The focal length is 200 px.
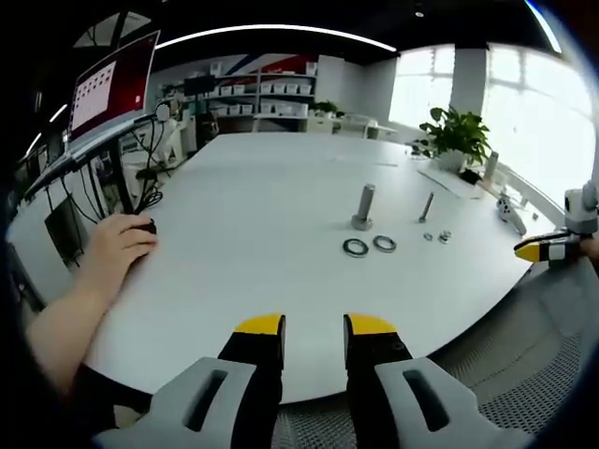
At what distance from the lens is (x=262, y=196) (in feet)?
1.173

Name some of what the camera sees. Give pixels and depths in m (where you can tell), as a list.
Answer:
- monitor [112, 84]
- mouse [148, 227]: 0.221 m
- thinner stud [427, 207]: 0.322 m
- thick threaded stud [362, 207]: 0.284 m
- white table [254, 214]: 0.307 m

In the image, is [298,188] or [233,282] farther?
[298,188]

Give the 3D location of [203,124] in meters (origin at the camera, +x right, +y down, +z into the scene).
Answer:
(-2.231, -2.141, 3.270)

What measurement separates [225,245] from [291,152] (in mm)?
495

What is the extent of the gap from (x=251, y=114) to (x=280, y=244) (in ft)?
15.903

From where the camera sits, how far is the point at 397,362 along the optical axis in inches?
2.33

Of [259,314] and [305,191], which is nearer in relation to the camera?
[259,314]

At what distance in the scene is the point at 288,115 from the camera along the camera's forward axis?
265.9 cm

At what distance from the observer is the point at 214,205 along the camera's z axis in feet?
1.054

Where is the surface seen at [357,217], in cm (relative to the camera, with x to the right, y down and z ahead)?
(7.1, -1.6, 29.9)

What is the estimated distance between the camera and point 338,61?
364.7 cm

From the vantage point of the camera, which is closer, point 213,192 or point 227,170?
point 213,192

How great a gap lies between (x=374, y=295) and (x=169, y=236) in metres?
0.288

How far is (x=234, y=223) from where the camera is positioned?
0.284 metres

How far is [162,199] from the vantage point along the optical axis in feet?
1.067

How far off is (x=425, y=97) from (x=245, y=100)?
3908mm

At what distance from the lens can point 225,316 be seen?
16.0cm
